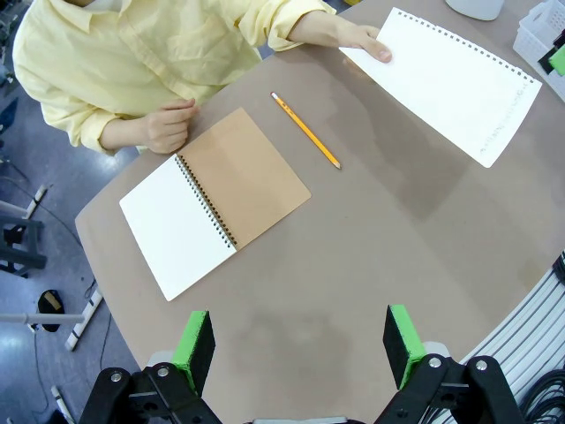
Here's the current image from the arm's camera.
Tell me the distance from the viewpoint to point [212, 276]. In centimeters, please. 47.8
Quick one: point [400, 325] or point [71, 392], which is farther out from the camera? point [71, 392]
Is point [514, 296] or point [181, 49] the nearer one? point [514, 296]
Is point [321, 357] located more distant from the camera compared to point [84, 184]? No
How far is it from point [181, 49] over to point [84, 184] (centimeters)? 150.7
